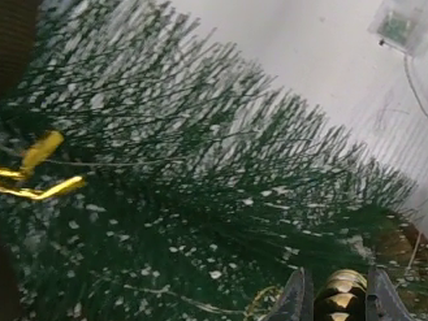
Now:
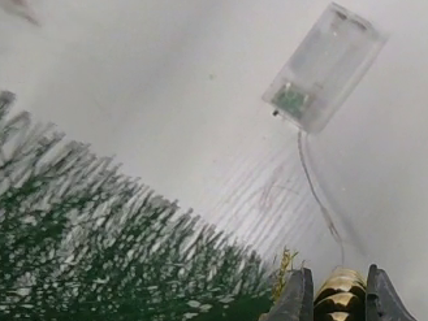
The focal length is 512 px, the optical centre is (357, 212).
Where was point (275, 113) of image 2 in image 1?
[381, 43]
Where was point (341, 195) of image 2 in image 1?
out of view
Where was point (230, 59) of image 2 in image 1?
out of view
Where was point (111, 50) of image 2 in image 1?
[234, 10]
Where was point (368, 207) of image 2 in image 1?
out of view
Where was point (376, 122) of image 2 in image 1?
out of view
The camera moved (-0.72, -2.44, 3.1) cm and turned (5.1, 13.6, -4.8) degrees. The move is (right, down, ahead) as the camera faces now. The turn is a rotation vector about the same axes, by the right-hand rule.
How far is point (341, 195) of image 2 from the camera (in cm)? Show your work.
In image 1: out of view, so can't triangulate
Depth ~ 30.8 cm
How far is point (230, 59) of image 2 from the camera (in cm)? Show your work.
In image 1: out of view, so can't triangulate
Depth ~ 34.5 cm
